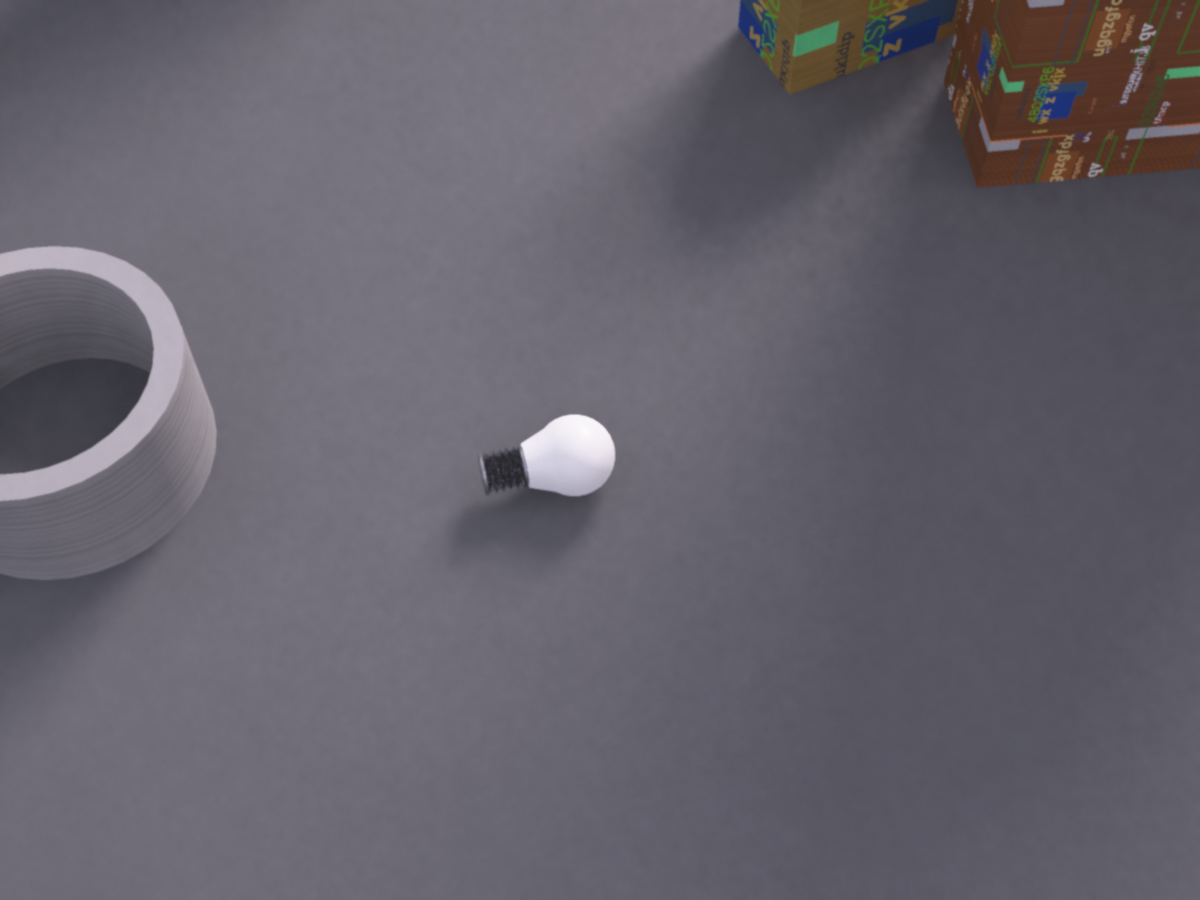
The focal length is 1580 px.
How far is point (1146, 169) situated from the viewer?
577mm

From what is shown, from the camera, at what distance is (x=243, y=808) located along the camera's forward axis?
1.481 ft

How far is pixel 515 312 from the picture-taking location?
0.55 metres

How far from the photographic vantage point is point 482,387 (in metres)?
0.53

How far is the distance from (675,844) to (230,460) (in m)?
0.19

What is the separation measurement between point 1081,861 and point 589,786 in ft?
0.46

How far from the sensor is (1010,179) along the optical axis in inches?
22.58

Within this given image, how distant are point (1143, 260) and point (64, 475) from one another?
1.207 ft

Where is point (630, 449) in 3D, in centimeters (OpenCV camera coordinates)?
(1.0, 0.0, 51.6)

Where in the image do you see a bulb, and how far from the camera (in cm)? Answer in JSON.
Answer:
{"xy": [554, 459], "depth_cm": 48.9}

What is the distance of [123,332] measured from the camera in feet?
1.70

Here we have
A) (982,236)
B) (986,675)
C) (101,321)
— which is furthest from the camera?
(982,236)

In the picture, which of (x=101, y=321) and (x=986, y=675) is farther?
(x=101, y=321)

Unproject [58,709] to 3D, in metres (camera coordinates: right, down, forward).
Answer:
(-0.160, 0.077, 0.468)

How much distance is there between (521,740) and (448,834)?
1.36 inches

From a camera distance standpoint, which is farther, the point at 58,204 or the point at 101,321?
the point at 58,204

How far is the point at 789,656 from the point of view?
0.48 m

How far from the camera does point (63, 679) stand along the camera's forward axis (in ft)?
1.55
